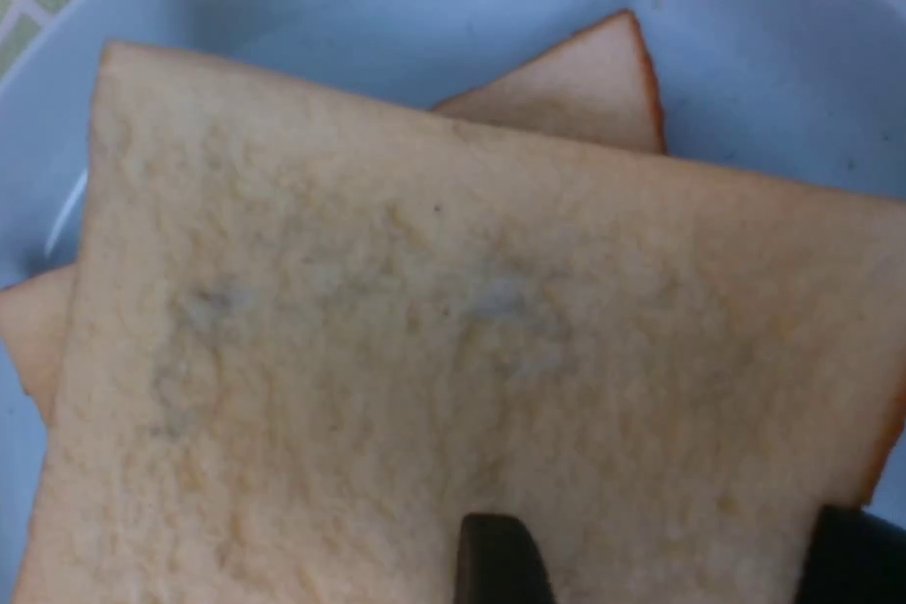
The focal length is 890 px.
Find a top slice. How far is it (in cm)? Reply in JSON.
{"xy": [380, 344], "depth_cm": 11.7}
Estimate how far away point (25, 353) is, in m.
0.153
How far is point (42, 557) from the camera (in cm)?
13.1
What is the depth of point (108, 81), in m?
0.124
